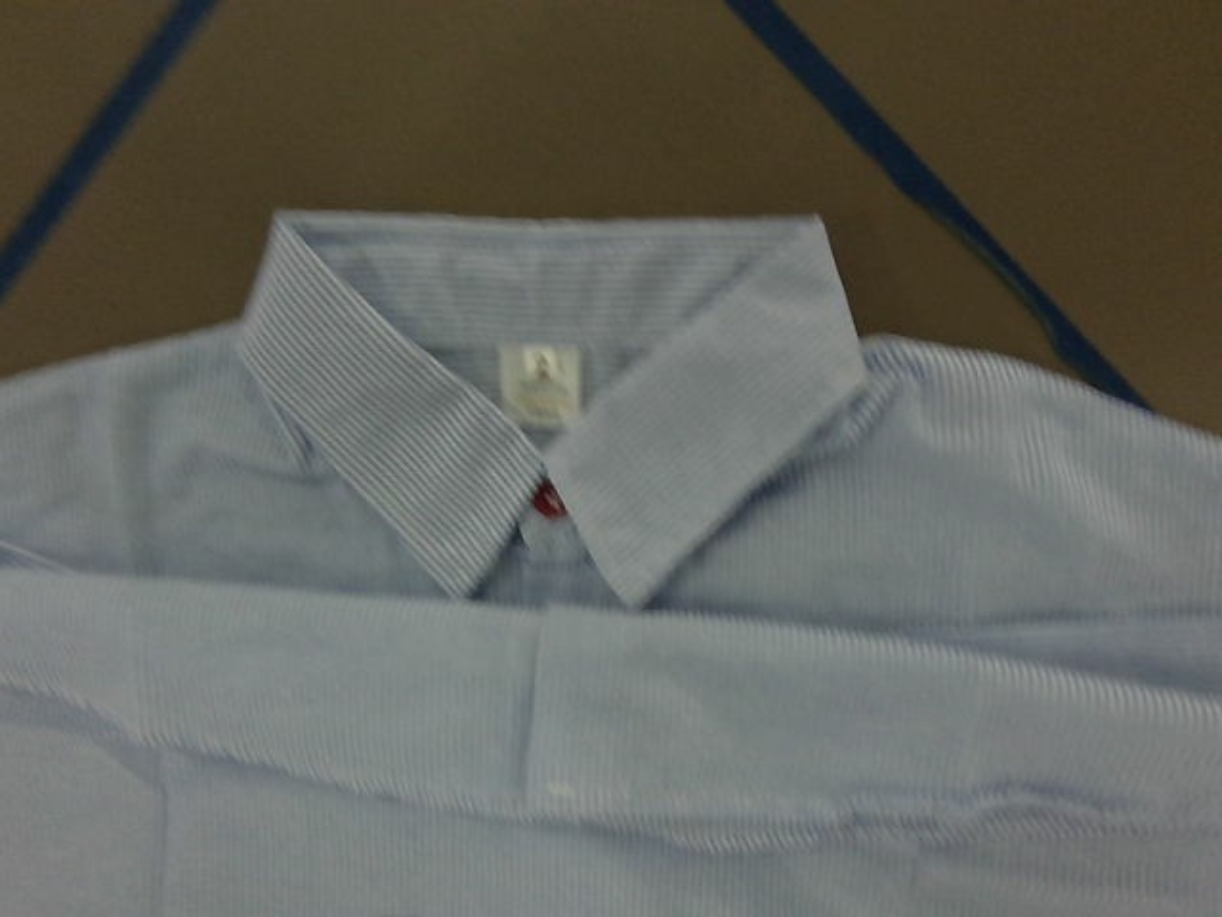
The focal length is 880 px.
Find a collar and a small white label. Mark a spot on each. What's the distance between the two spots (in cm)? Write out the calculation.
Collar: at (728, 310), depth ≈ 24.5 cm
Small white label: at (541, 373), depth ≈ 25.9 cm
Difference in the image plane ≈ 5.5 cm
Depth difference = 25.9 - 24.5 = 1.4 cm
Distance = √(difference in the image plane² + depth difference²) = √(5.5² + 1.4²) = 5.7 cm
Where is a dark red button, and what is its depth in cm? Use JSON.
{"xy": [548, 505], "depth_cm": 26.4}
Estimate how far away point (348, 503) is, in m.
0.27
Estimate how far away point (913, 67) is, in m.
0.24
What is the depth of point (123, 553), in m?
0.28
